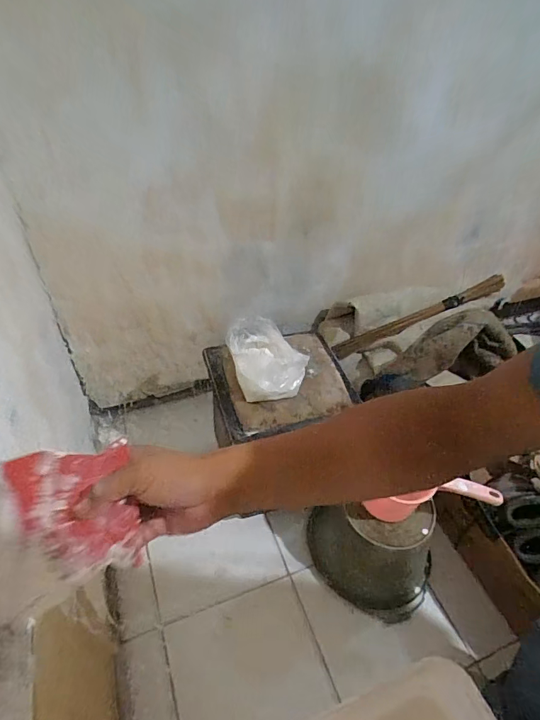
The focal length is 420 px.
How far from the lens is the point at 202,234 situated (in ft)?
3.233

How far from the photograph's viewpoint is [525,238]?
146.5 centimetres

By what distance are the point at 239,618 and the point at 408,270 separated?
45.38 inches

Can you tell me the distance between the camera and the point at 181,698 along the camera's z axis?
0.810 meters

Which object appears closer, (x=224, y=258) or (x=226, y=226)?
(x=226, y=226)

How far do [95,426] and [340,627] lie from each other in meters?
0.807

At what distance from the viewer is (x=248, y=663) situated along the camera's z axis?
86.8cm

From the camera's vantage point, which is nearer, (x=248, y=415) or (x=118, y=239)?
(x=248, y=415)

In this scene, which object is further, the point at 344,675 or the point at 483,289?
the point at 483,289

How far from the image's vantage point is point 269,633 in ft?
2.971

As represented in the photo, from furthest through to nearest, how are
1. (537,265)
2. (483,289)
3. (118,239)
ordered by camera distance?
(537,265)
(483,289)
(118,239)

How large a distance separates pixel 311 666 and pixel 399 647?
18.8cm

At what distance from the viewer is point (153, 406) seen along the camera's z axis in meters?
1.267

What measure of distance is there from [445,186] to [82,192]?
0.944m

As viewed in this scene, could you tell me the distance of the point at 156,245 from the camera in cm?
100.9

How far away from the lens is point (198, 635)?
0.885m

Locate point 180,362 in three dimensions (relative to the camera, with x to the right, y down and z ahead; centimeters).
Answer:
(-26.3, 0.6, 122.8)

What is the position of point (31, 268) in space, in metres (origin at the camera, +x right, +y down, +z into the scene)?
(-0.505, -0.194, 0.886)

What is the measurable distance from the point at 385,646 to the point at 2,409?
880 millimetres

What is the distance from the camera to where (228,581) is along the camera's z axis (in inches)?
37.36

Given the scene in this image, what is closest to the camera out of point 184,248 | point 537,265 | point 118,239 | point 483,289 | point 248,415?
point 248,415

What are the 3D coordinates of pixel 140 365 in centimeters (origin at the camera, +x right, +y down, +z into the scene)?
(-36.1, 1.7, 116.8)

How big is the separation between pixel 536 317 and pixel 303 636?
4.942 feet
